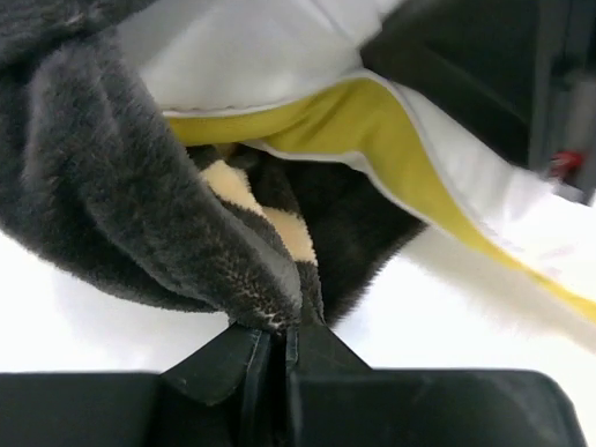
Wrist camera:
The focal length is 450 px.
Which sits further from the lens, the spot at column 400, row 304 or the spot at column 392, row 442? Answer: The spot at column 400, row 304
Depth to the spot at column 113, row 352, please. Answer: 18.7 centimetres
Say the depth of the spot at column 491, row 312. Answer: 24.1 centimetres
Give the 3D distance separating the spot at column 392, row 442 and the spot at column 441, row 319. Answer: 21.7 centimetres
Camera distance of the spot at column 441, row 319? Answer: 23.3 centimetres
What depth does the camera see the spot at column 54, row 314 at? Answer: 18.2 centimetres
What's the range from the camera to the spot at column 493, row 277? Answer: 24.1 centimetres
Roughly how far is the spot at column 113, row 352 from the spot at column 54, row 314 in the actual scene? Answer: 2.8 centimetres
